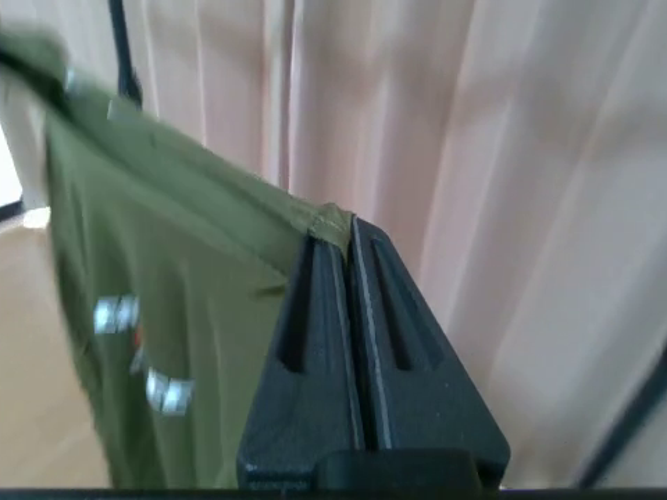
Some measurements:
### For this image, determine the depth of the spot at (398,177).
732 millimeters

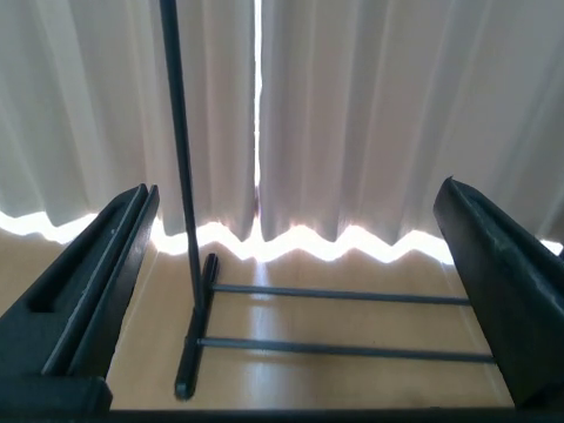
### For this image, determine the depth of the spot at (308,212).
1071 millimeters

